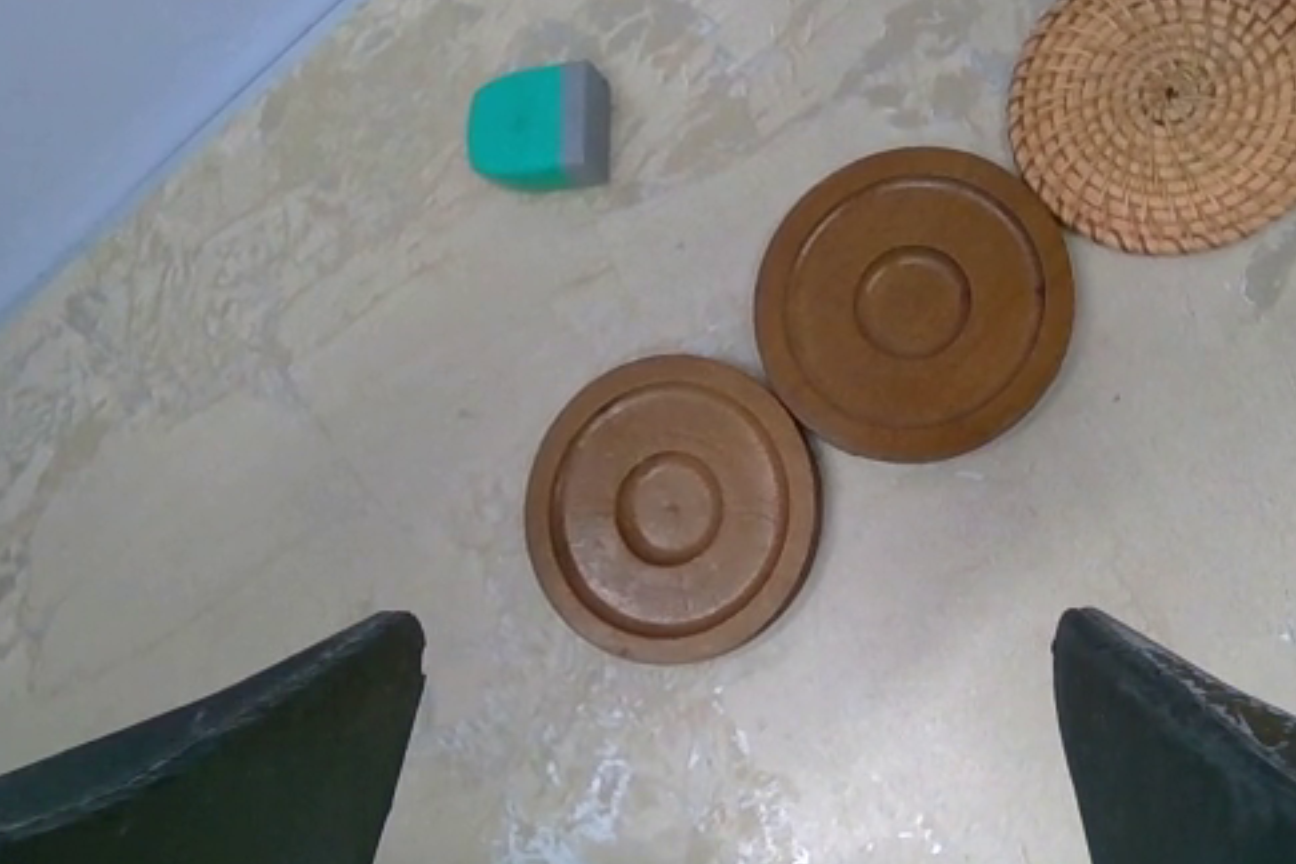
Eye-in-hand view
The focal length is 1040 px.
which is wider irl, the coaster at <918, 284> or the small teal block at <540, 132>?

the coaster

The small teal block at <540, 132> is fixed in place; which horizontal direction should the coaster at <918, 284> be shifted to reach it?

left

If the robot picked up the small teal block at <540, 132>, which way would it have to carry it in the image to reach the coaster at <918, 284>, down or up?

down

